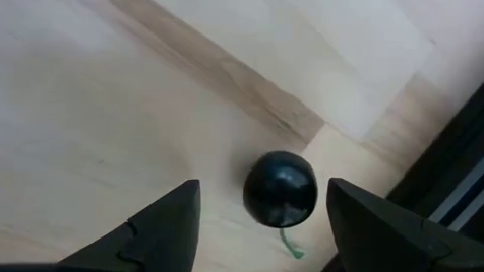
Measure how far the dark round fruit at 280,190 sits above or below the gripper's centerline in the wrist view. [centimeters]
=> 0.4 cm up
To get my fingers lined up with the dark round fruit at 280,190, which way and how far do I move sideways in centimeters?
=> 0.2 cm right
